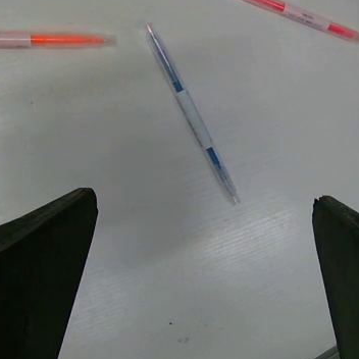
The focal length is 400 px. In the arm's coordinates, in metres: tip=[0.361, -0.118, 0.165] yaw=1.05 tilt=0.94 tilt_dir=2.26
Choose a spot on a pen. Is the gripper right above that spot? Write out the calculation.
Pen: pixel (191, 111)
Where the gripper would land: (117, 174)
Error right in the picture ≈ 0.054 m
Error up in the picture ≈ 0.047 m
Picture right, in the arm's axes = (cos(yaw), sin(yaw)) = (cos(1.05), sin(1.05)) = (0.498, 0.867)
Picture up, in the arm's axes = (-sin(yaw), cos(yaw)) = (-0.867, 0.498)
Move = error right × picture right + error up × picture up = 0.054 × (0.498, 0.867) + 0.047 × (-0.867, 0.498) = (-0.014, 0.070) m
Goal = tip + move = (0.361, -0.118) + (-0.014, 0.070) = (0.347, -0.048) m
Distance to move = √((-0.014)² + 0.070²) = 0.071 m
Lined up (within 0.02 m)? 0.071 ≥ 0.02, so no
